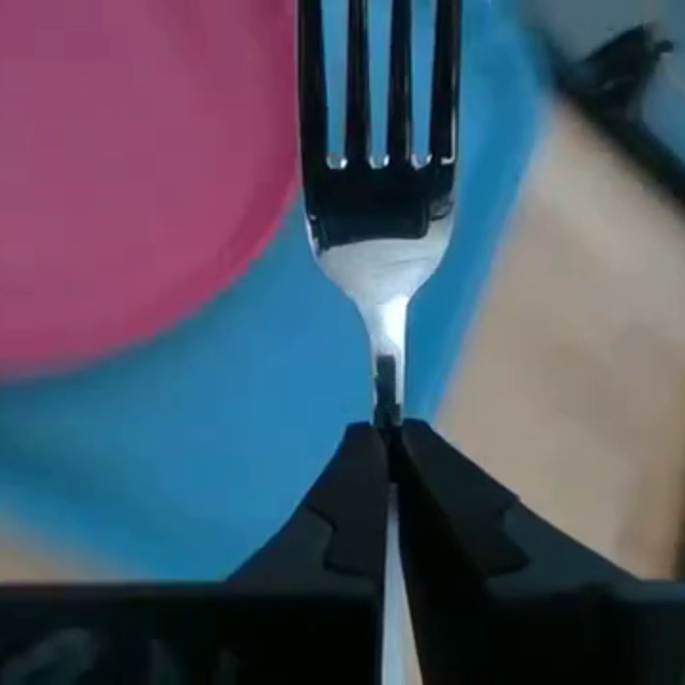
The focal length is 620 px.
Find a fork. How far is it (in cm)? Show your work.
Location: (379, 200)
Edge pixels: (307, 215), (451, 215)
Size in the image = 451 - 307 = 144 px
Physical size: about 2.4 cm
Distance from the camera = focal length * physical size / size in the image = 620 * 2.4 / 144 = 10.3 cm
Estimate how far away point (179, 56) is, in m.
0.259
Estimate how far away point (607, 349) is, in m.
0.350
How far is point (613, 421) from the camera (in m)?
0.339
